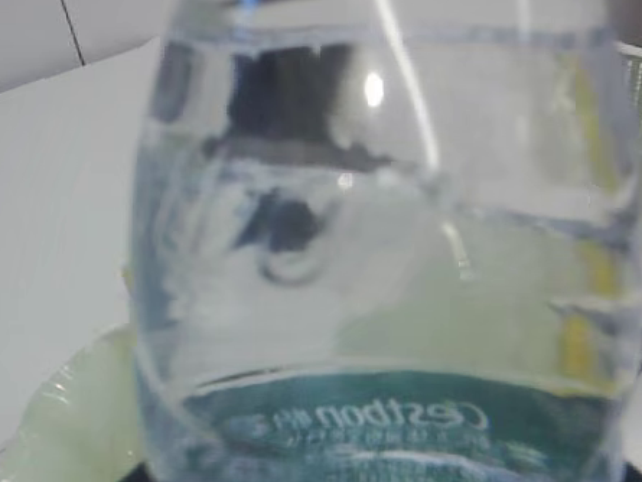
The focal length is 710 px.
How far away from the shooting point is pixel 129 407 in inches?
17.56

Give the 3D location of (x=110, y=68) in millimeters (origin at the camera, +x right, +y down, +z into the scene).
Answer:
(-273, -224, 956)

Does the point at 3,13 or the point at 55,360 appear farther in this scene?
the point at 3,13

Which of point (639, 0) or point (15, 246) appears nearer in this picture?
point (15, 246)

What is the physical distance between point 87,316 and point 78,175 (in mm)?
226

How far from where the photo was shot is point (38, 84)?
0.933m

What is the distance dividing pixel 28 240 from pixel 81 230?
0.045m

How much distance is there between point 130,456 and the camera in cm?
43.5

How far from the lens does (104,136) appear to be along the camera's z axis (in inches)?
31.52

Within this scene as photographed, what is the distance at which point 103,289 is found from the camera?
58.3 cm

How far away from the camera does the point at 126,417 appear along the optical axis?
1.455ft

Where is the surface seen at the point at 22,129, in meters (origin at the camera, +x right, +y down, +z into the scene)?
(-0.335, -0.126, 0.833)

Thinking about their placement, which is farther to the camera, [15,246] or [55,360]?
[15,246]

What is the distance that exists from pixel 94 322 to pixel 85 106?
40.0cm

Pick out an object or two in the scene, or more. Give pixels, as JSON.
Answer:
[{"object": "bottle", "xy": [383, 292]}]

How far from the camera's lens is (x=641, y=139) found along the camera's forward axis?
0.653 m

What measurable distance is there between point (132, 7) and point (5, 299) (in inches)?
21.77

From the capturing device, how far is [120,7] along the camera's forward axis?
99.2 cm
